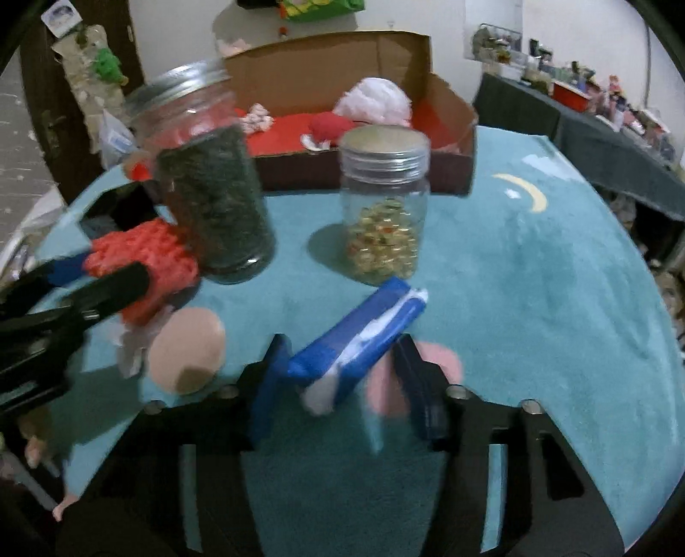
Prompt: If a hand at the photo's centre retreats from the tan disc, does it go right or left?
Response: right

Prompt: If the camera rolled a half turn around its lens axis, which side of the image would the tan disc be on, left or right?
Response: right

